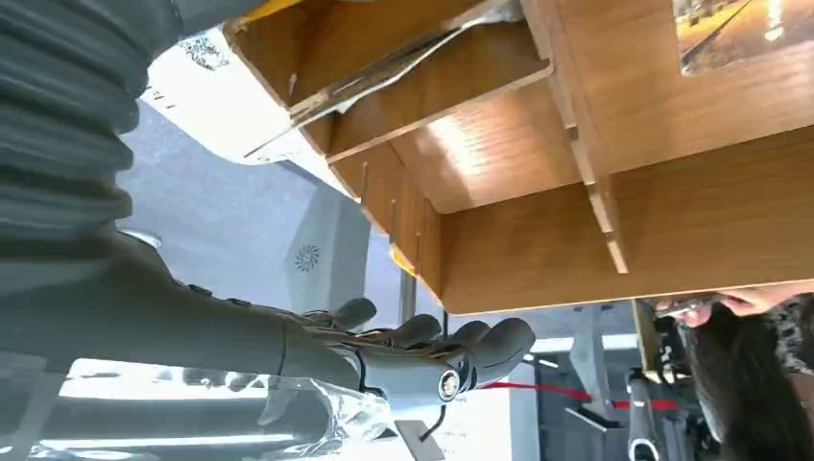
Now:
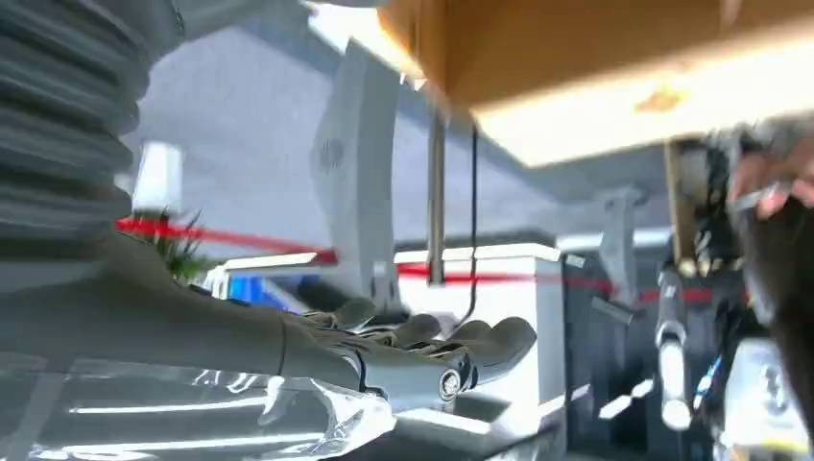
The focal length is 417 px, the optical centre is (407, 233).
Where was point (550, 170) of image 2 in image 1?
hidden
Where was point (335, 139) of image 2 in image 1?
[312, 244]
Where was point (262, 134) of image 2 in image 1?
[240, 230]
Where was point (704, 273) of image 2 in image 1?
[670, 383]
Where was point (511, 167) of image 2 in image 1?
hidden
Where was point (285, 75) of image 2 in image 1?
[269, 178]
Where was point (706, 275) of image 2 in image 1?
[673, 385]
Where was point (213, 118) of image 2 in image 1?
[194, 213]
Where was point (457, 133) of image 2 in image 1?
hidden
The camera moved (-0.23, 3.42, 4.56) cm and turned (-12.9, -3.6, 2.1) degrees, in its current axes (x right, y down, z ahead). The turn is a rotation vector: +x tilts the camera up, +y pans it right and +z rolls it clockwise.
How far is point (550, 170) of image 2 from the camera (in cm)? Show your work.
Same point in image 1: hidden, so can't triangulate
Estimated depth ≈ 303.2 cm
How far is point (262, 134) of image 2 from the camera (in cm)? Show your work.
Same point in image 1: (240, 230)
Lens distortion: small
With the camera's turn undone = (240, 230) rotated by (12.9, 3.6, -2.1) degrees = (264, 141)
Shift in y = 141 − 134 = 7 px, too small to triangulate
Estimated depth ≈ 254.5 cm
